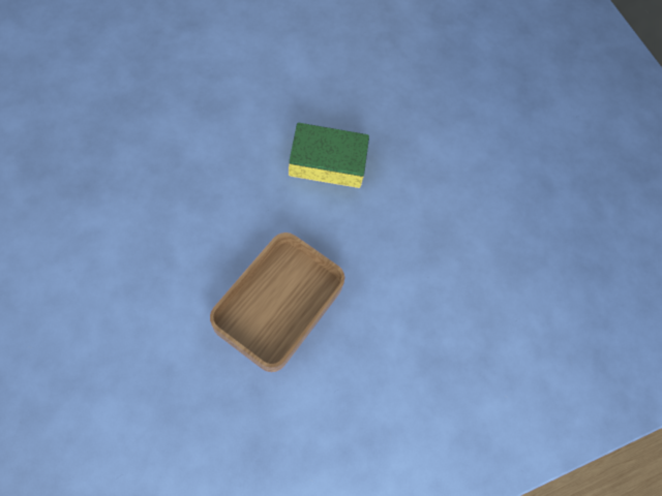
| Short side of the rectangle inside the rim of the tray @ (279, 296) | 84 mm |
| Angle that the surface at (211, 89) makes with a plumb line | 90 deg |
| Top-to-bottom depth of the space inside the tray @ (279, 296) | 21 mm |
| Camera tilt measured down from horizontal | 66 deg |
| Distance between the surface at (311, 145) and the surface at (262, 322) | 212 mm |
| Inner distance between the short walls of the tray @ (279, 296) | 124 mm |
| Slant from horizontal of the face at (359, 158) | 0 deg |
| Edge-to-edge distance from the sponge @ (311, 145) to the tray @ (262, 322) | 84 mm |
